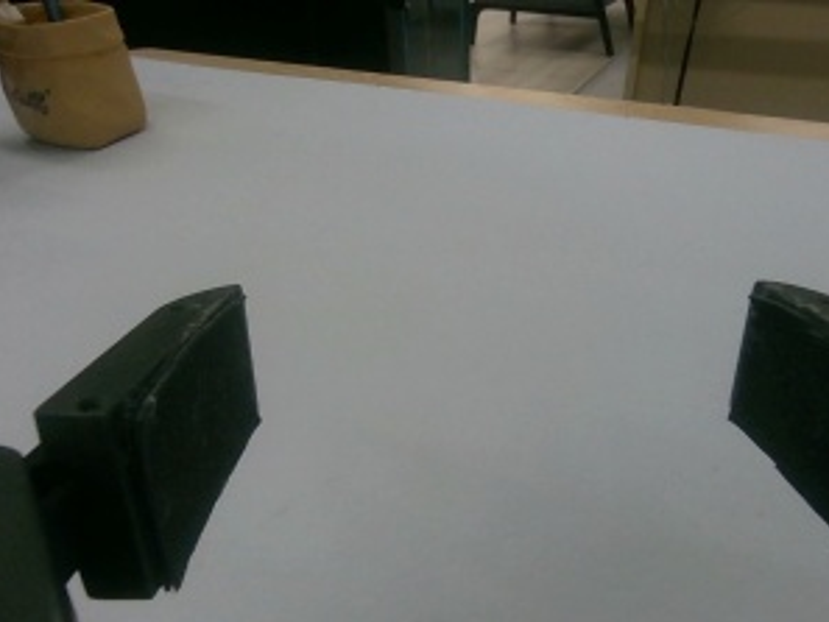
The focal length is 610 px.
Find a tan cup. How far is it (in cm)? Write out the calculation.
Position in the image: (62, 62)
Endpoints: (7, 92), (127, 54)
Size in pixels = √((127 - 7)² + (92 - 54)²) = 126 px
Actual size ≈ 7.9 cm
Depth = focal length · actual size / size in pixels = 610 · 7.9 / 126 = 38.2 cm
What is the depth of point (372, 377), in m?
0.217
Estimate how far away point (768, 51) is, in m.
1.352
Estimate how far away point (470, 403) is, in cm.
20.6
